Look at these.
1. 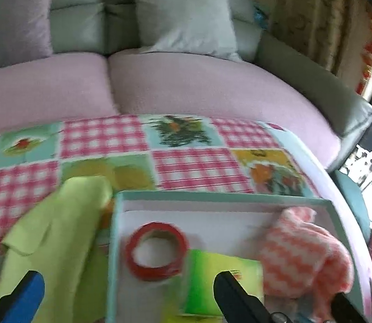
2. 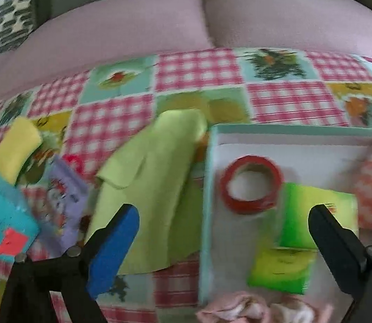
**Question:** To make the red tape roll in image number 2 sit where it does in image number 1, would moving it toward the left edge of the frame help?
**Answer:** yes

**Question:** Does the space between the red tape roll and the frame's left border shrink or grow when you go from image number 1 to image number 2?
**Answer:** grow

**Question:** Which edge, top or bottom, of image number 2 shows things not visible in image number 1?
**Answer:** bottom

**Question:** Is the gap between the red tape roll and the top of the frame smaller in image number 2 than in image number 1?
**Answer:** yes

